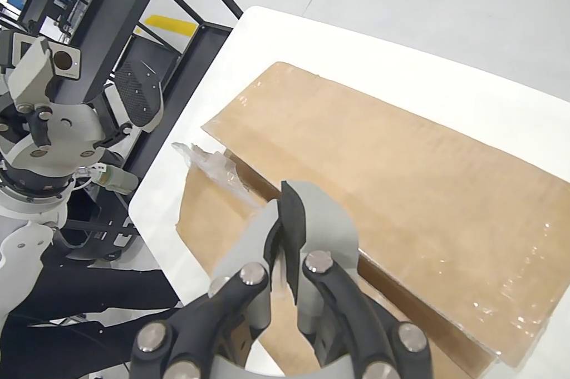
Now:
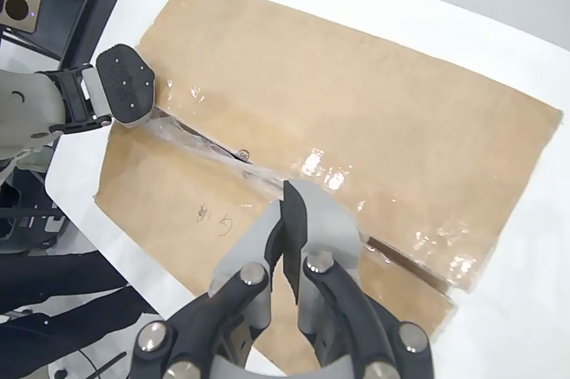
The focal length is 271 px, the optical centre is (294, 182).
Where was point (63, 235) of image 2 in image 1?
[127, 250]
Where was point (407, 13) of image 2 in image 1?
[467, 88]
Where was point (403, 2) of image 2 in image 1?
[464, 78]
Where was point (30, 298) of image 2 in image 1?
[92, 306]
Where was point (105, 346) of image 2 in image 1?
hidden
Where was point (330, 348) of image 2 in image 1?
on the gripper
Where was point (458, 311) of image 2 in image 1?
out of view
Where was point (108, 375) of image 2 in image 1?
out of view
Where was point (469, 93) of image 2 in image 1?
[521, 180]
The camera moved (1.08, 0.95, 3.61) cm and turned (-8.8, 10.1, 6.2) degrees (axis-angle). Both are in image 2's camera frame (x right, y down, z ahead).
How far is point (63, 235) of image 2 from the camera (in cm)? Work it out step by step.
Match in image 1: (127, 250)
Lens distortion: too large to triangulate
Depth by eye ≈ 120.6 cm
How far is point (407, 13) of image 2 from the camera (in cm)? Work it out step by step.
Match in image 1: (467, 88)
Lens distortion: too large to triangulate
Depth by eye ≈ 33.2 cm
